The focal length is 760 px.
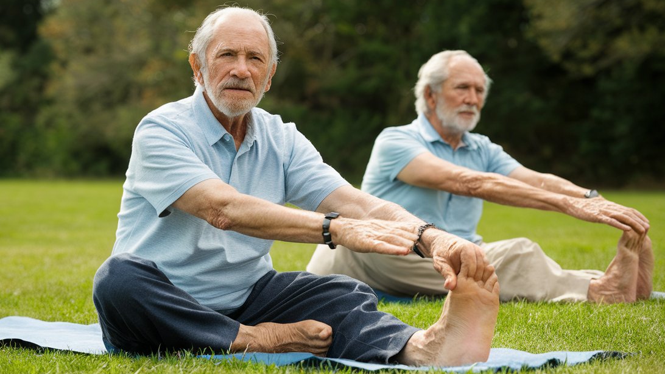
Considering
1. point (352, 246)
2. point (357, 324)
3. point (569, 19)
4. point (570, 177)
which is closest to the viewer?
point (352, 246)

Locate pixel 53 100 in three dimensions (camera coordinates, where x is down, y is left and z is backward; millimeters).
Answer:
(-4495, 14433, -39258)

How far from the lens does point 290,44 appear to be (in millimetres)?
30642

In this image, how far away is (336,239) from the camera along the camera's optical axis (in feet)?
9.76

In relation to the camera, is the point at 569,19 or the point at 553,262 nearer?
the point at 553,262

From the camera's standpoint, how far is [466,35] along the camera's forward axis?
27486 millimetres

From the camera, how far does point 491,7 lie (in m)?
28.5

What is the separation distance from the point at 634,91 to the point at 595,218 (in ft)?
75.2

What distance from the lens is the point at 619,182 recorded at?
90.5ft

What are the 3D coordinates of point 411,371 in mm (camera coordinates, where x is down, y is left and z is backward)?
(758, -327, -3139)

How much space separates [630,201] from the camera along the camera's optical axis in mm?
17711

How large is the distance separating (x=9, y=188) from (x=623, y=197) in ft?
62.4

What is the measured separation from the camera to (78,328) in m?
4.48

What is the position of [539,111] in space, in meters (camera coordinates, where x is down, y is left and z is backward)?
(-2.74, -7.50, -27.65)

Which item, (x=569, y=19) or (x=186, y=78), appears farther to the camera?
(x=186, y=78)

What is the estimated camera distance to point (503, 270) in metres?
5.32

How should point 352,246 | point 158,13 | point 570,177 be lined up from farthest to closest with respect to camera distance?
point 158,13, point 570,177, point 352,246

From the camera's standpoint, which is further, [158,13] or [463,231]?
[158,13]

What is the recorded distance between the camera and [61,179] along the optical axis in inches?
1383

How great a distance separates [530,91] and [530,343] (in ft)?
81.5

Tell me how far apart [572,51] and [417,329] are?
23895mm

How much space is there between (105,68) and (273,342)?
1330 inches

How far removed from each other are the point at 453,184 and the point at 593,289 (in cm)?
116
